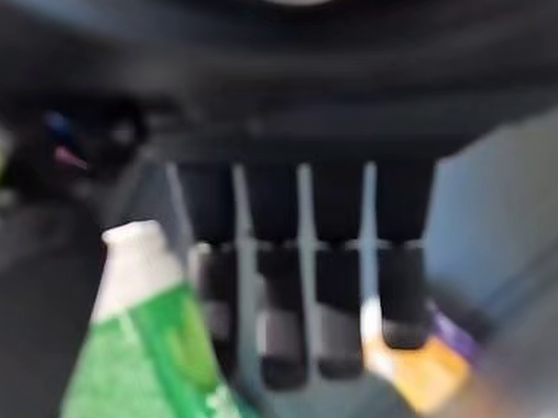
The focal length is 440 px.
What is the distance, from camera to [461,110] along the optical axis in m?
0.061

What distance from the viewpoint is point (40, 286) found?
0.214ft

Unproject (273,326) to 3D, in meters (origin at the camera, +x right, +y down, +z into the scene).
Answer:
(-0.002, 0.034, 0.126)

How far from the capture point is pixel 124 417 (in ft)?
0.313

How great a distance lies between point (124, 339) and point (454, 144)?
0.250 feet

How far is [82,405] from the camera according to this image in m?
0.095

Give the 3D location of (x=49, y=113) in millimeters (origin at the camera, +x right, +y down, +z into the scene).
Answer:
(-32, -13, 68)

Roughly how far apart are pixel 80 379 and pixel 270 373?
5.1cm

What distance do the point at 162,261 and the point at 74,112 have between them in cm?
4.5

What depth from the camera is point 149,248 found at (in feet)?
0.334

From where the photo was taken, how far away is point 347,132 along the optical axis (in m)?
0.069

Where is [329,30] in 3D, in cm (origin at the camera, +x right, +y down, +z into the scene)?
(0.6, -1.9, 5.1)

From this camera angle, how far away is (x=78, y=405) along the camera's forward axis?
0.095 metres

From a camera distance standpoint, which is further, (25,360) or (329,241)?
(329,241)

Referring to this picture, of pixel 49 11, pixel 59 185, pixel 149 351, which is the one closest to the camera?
pixel 49 11

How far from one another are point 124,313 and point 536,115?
3.33 inches

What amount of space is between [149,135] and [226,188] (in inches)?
2.20

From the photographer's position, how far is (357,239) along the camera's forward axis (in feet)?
0.414

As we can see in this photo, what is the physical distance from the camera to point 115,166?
0.245 ft

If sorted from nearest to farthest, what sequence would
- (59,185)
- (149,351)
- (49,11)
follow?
(49,11), (59,185), (149,351)

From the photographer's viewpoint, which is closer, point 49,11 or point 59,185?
point 49,11

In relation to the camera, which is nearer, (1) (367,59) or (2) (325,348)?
(1) (367,59)

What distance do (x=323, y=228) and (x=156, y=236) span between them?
44 millimetres
